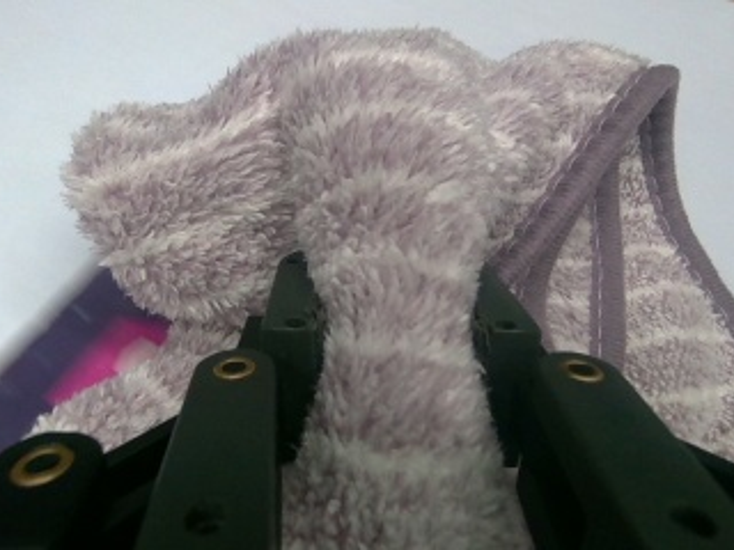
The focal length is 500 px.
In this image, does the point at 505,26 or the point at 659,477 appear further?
the point at 505,26

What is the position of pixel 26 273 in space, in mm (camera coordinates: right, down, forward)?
(-92, 0, 128)

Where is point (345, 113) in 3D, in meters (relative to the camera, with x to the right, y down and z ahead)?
(-0.003, -0.025, 0.076)

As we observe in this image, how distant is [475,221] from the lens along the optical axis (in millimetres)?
72

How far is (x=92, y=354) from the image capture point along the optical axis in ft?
0.372

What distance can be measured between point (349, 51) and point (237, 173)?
27mm

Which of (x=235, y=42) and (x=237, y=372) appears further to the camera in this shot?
(x=235, y=42)

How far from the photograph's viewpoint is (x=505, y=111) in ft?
0.320

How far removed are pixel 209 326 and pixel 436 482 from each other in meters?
0.049

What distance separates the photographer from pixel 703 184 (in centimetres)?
16.4

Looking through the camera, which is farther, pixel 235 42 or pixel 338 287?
pixel 235 42

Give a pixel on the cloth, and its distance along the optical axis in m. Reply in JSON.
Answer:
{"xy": [393, 299], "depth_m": 0.068}

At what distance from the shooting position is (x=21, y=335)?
12.0 cm

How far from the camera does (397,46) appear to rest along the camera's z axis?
0.266 ft

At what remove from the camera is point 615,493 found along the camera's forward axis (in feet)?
0.159

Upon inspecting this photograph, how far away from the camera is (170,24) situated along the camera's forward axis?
183mm

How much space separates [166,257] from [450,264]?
0.047m

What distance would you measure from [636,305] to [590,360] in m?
0.057
